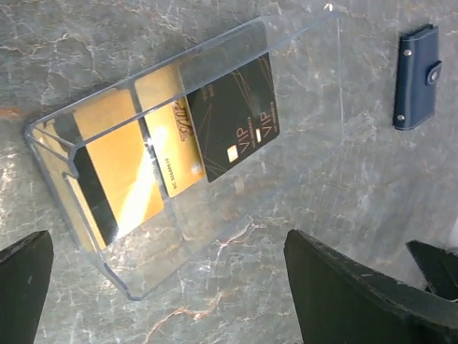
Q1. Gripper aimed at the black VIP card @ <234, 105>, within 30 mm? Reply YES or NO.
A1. NO

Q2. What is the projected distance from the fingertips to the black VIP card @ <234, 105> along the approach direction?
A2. About 140 mm.

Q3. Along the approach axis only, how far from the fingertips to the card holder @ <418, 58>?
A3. Looks like 306 mm.

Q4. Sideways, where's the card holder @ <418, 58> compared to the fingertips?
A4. Probably 272 mm to the right.

